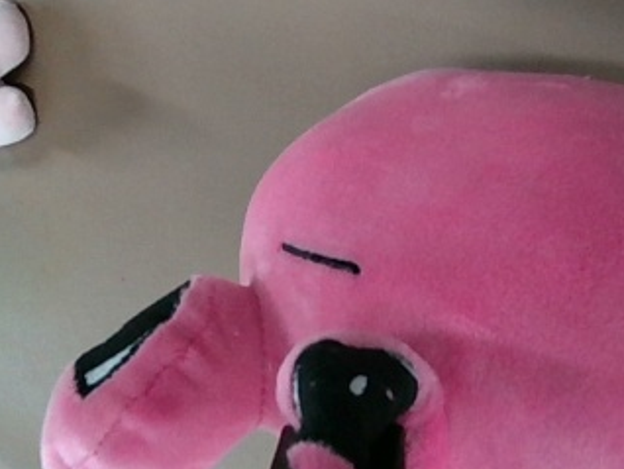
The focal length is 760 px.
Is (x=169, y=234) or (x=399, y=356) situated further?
(x=169, y=234)

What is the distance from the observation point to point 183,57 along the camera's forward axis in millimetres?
416

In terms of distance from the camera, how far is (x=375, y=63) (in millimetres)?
332

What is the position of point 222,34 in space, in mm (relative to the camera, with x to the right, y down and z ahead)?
(-45, -102, 390)

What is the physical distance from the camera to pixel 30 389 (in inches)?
26.46

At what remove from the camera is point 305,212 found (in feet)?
0.645

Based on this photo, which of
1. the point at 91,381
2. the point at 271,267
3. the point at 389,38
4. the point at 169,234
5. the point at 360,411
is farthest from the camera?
the point at 169,234

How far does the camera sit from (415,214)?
0.614 ft

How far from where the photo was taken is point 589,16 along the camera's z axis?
0.263 meters

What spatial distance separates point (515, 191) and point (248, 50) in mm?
226

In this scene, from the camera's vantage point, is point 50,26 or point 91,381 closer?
point 91,381

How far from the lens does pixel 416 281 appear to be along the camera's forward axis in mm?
179

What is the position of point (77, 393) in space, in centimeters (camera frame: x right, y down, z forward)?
(-4.8, 3.3, 16.5)

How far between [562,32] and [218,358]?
18.1cm

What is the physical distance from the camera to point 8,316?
25.82 inches

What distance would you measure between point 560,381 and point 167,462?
87mm

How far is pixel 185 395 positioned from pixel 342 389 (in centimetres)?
4.3

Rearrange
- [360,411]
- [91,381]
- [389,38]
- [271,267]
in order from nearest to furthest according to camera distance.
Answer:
1. [360,411]
2. [91,381]
3. [271,267]
4. [389,38]

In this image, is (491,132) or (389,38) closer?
(491,132)

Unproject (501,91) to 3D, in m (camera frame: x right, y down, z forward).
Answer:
(0.056, -0.043, 0.220)

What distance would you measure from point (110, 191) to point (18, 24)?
12.0cm

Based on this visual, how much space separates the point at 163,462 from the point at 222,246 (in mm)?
283

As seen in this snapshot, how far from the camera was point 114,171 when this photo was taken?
492mm
